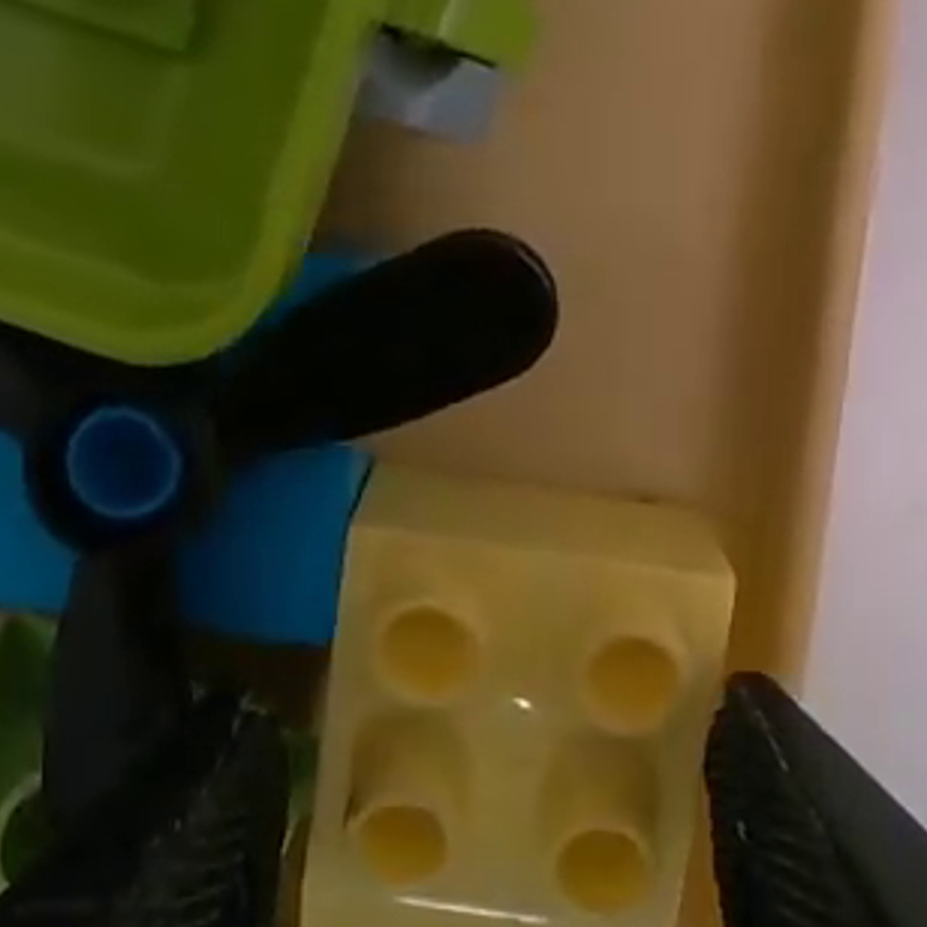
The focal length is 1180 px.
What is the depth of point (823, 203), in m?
0.108
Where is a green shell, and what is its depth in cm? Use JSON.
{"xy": [13, 76], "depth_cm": 8.3}
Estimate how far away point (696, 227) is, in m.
0.109
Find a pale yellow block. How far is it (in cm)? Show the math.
Pixel: (513, 735)
Opposite edges: (322, 703), (700, 761)
Size in the image = √((700 - 322)² + (761 - 703)²) = 382 px
True size ≈ 3.1 cm
Distance = focal length × true size / size in the image = 1180 × 3.1 / 382 = 9.6 cm
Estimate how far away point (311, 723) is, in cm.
10.8
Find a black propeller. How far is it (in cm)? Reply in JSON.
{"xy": [416, 329], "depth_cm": 8.5}
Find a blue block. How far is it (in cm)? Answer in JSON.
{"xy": [284, 543], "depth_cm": 9.3}
